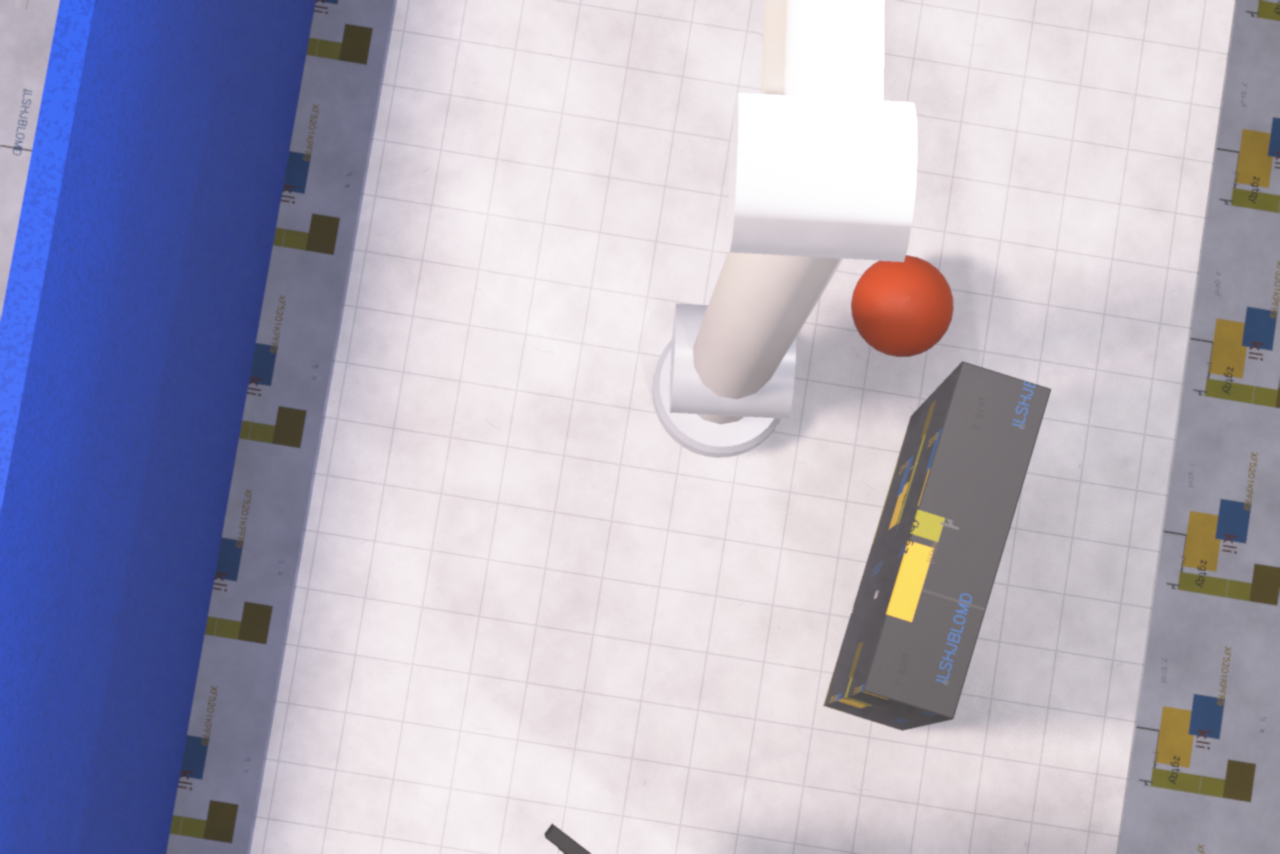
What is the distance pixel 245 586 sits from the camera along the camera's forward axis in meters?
2.954

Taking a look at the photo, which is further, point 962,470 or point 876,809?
point 876,809

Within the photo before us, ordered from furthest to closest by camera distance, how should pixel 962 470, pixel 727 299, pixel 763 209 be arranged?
pixel 962 470, pixel 727 299, pixel 763 209

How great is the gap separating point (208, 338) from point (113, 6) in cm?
72.7

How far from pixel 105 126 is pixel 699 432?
0.426 meters

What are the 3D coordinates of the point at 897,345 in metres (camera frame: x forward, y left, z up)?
(2.077, -0.166, 0.053)

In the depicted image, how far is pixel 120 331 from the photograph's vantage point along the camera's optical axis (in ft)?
7.076

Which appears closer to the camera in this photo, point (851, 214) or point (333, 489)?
point (851, 214)

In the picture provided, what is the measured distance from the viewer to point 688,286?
2.127 metres

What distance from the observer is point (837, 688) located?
202.3cm

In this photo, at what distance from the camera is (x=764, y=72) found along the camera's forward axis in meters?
1.373

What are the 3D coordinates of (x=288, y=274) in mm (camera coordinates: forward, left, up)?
(2990, 327, 142)

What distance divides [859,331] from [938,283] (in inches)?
2.39

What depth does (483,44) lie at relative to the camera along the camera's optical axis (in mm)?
2143

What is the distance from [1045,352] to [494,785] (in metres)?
0.462

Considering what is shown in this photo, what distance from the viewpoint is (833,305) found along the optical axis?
2.129 metres

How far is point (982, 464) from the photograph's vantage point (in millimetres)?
1855
